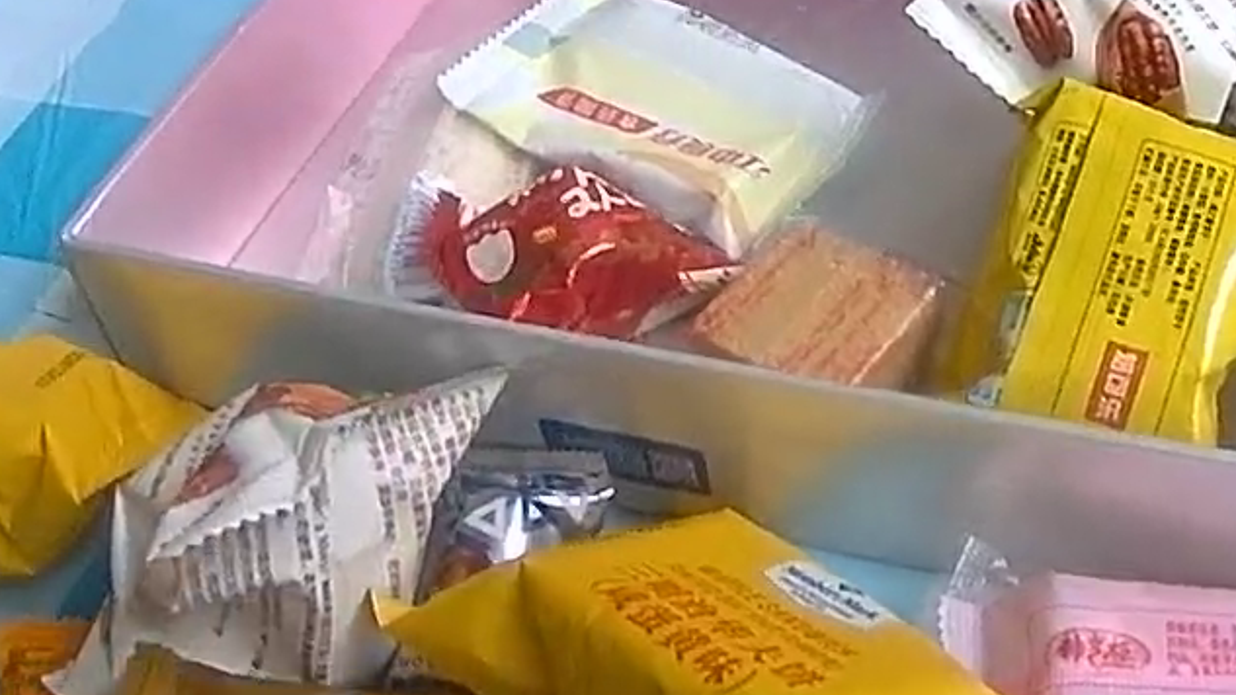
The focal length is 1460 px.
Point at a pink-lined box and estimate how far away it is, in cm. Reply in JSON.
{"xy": [807, 459], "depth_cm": 24.4}
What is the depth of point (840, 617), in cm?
20.3
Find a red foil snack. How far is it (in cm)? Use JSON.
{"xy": [569, 256], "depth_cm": 26.6}
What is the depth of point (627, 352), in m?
0.24
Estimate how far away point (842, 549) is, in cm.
26.0
